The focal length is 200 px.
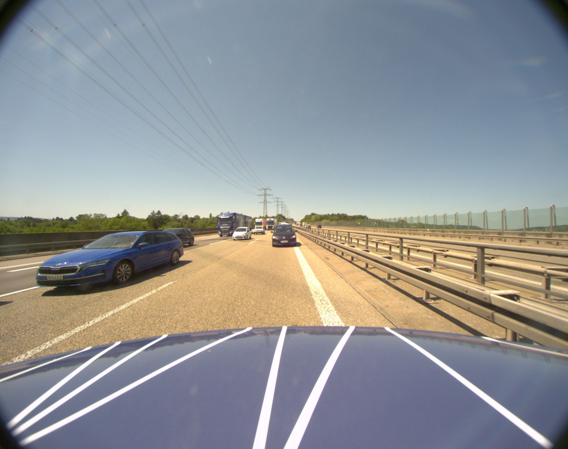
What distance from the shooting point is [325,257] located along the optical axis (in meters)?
9.38

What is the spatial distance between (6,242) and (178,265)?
12279 millimetres

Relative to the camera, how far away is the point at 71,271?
4.74 m

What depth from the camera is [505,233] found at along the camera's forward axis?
71.0 ft

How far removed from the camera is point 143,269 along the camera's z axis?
637 cm

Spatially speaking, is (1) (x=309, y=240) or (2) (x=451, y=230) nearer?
(1) (x=309, y=240)

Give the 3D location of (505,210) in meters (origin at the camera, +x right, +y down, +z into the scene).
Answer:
(24.21, -1.80, 21.92)

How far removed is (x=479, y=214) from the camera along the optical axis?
81.4 feet

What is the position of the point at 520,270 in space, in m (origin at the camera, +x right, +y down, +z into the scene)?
(5.05, 0.94, 4.27)

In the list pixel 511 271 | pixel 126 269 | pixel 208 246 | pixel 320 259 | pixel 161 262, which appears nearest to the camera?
pixel 511 271

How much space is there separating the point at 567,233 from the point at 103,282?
3101cm

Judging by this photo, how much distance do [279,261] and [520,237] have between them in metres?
26.6

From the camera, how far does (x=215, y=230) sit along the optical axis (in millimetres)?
43592

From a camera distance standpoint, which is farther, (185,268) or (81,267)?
(185,268)

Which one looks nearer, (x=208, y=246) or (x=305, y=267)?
(x=305, y=267)

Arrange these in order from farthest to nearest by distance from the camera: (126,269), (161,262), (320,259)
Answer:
(320,259) → (161,262) → (126,269)

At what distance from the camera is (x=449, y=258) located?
5.90 meters

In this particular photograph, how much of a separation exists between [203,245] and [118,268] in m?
12.6

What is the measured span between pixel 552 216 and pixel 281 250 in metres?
24.9

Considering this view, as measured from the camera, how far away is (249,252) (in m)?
12.4

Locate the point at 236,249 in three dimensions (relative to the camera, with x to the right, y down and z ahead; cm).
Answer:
(-345, 163, 1412)

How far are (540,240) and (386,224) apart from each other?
1186 inches

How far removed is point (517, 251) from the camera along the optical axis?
45.7 feet
